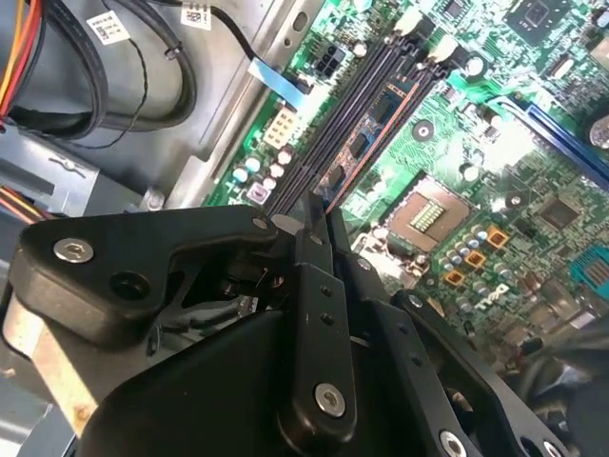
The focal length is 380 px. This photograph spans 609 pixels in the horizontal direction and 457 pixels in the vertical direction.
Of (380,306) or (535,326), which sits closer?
(380,306)

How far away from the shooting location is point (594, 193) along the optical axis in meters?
0.223

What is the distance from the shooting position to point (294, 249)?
113 mm

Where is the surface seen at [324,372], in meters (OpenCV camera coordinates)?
(0.004, 0.026, 0.067)

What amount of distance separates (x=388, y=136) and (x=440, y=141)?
1.22 inches

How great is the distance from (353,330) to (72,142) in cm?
21.2

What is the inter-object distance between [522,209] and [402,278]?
0.279ft

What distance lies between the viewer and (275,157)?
207 millimetres

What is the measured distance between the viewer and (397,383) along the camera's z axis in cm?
7.4

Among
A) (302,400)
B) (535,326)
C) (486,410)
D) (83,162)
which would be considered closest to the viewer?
(302,400)

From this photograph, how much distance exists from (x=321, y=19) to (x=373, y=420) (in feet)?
0.574

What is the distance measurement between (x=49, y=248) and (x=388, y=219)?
192 millimetres

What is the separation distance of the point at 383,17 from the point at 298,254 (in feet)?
0.444

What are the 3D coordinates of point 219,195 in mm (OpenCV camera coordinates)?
(-51, -20, 228)

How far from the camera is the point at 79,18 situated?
19.1cm

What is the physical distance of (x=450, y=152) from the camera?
0.212 m

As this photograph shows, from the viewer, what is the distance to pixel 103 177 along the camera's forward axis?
0.745 feet

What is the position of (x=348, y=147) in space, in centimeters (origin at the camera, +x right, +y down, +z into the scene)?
(2.5, -4.4, 20.6)

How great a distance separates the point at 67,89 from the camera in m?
0.207

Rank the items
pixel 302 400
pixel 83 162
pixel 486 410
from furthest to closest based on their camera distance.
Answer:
pixel 83 162 → pixel 486 410 → pixel 302 400

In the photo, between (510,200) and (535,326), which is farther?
(535,326)

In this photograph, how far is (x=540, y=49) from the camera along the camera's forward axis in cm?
18.4
